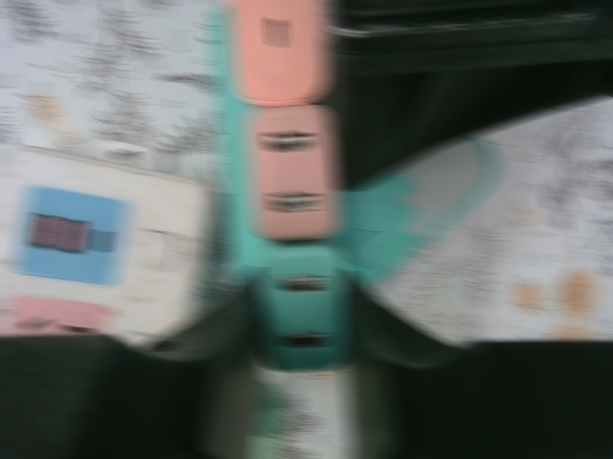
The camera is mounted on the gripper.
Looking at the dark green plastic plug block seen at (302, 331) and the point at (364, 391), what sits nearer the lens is the point at (364, 391).
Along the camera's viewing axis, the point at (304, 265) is 118 millimetres out.
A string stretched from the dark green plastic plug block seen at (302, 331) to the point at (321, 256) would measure 25 millimetres.
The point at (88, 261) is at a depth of 146 millimetres.
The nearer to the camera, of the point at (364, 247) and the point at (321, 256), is the point at (321, 256).
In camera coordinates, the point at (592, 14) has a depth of 79 millimetres.
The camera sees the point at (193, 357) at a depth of 61 millimetres.
